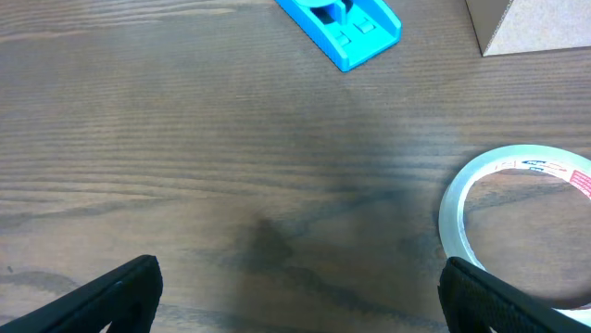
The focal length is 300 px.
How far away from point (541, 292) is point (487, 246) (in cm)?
3.0

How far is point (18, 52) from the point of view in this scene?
0.993 feet

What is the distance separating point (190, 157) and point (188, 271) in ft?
0.26

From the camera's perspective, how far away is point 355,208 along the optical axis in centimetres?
17.8

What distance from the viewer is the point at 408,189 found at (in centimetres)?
17.8

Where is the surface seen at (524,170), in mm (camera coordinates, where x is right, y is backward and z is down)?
(132, -170, 2)

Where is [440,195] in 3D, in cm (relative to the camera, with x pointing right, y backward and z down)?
(8.4, -17.3, 1.7)

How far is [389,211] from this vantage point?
174 millimetres

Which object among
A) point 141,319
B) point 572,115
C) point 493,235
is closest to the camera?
point 141,319

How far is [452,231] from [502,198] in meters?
0.04

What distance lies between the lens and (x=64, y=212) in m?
0.21

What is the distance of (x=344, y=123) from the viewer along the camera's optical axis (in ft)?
0.67

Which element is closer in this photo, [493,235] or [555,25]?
[493,235]

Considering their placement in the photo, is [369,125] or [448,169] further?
[369,125]

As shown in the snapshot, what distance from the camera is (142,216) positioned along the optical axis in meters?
0.20

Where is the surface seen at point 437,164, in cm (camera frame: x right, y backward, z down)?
(8.6, -18.1, -0.1)

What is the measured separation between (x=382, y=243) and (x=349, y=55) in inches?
5.26

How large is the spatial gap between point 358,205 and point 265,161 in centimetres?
6.7

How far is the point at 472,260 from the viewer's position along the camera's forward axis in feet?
0.47

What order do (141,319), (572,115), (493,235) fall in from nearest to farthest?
(141,319) → (493,235) → (572,115)

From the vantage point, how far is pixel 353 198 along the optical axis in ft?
0.59

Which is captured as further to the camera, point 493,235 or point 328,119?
point 328,119

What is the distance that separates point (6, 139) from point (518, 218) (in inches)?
14.96
